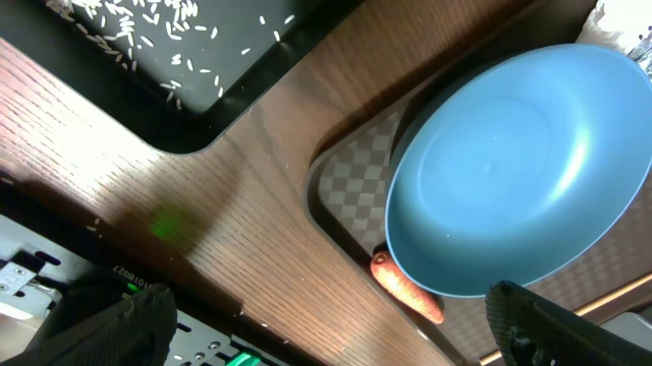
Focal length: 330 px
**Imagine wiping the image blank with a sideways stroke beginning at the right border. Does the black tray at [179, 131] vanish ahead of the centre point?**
No.

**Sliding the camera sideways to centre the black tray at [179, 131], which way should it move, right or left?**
Left.

